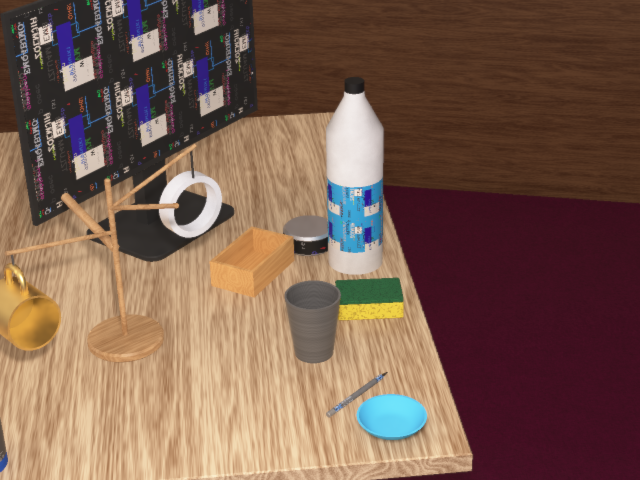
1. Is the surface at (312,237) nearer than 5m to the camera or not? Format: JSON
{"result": true}
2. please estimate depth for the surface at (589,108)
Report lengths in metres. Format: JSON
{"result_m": 3.98}
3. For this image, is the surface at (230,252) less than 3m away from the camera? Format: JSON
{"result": true}
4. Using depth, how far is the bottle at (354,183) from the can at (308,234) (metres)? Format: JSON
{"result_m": 0.16}
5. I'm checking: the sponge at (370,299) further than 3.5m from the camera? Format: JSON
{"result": false}
